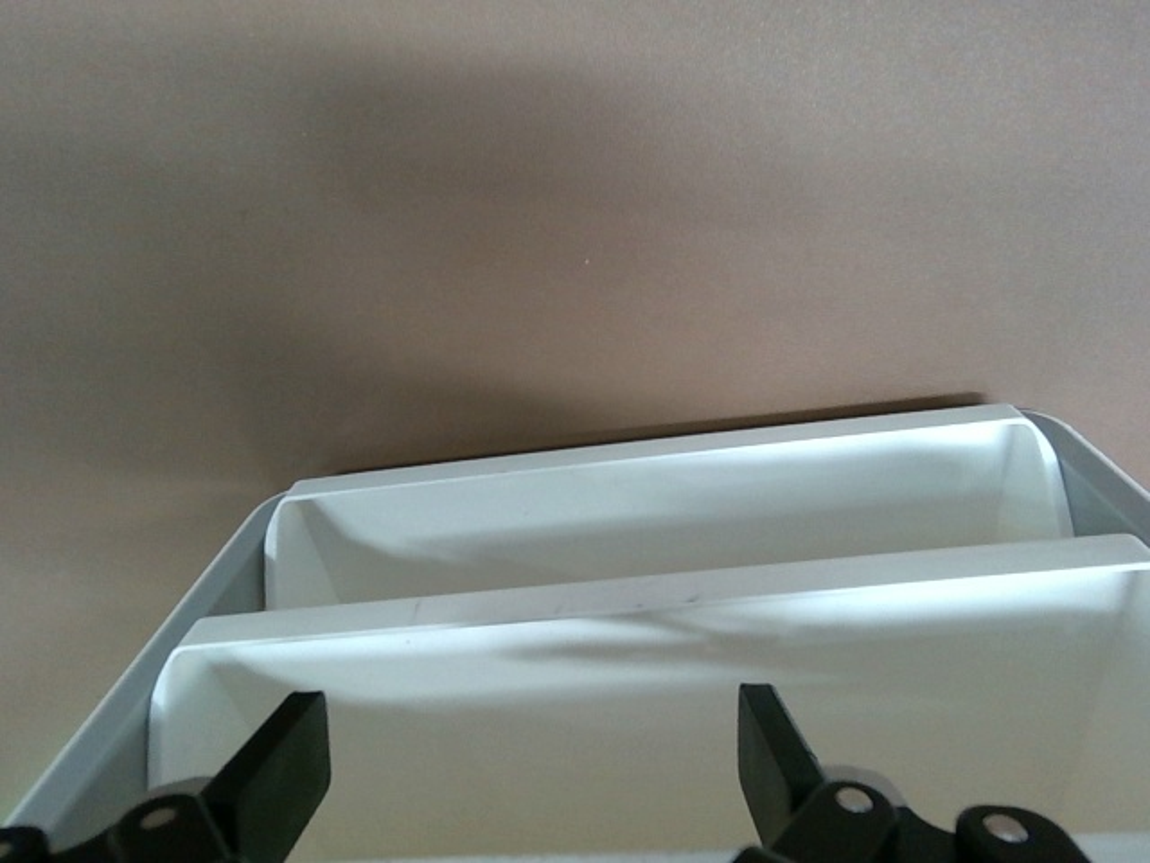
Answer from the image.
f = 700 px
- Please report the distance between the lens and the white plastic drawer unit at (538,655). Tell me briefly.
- Maybe 17.6 cm.
